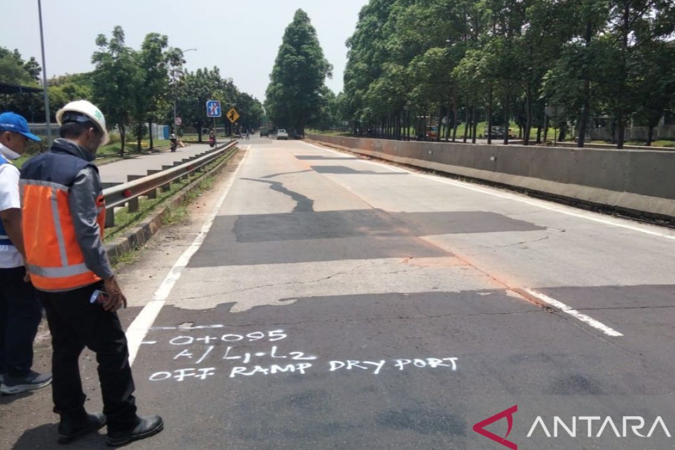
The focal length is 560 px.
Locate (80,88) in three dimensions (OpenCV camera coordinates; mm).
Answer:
(-28700, -15231, 62977)

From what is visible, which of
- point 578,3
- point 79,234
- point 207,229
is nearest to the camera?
point 79,234

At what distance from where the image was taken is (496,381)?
400 cm

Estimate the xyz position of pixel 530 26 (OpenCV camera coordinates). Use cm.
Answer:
(992, -1019, 2871)

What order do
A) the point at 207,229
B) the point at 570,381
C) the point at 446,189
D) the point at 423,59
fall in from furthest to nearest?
the point at 423,59 → the point at 446,189 → the point at 207,229 → the point at 570,381

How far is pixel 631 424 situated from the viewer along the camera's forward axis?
3424 mm

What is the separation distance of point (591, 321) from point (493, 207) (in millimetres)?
7768

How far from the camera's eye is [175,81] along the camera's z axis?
206 ft

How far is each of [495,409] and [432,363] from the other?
78 centimetres

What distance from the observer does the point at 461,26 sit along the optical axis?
128 ft

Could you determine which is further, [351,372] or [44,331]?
[44,331]

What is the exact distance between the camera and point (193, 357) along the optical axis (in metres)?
4.54

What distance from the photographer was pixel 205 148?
55.2 m

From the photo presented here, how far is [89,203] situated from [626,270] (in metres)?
6.40

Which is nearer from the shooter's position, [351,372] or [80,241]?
[80,241]

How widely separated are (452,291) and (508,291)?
62 centimetres

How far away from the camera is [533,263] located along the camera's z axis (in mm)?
7502

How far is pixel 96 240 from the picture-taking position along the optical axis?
310 cm

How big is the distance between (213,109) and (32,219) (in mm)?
37396

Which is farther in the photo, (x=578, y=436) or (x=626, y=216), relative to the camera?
(x=626, y=216)

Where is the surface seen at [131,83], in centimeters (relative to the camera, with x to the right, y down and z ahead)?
(-1474, -1011, 4032)

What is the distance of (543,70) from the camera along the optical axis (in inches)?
1150

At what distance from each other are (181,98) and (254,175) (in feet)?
201
